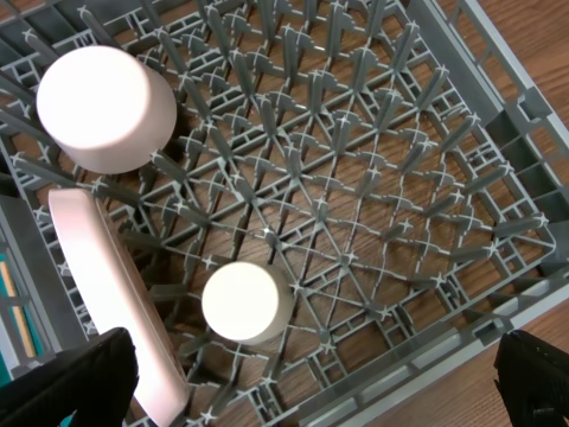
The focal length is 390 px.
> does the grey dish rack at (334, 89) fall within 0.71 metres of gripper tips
yes
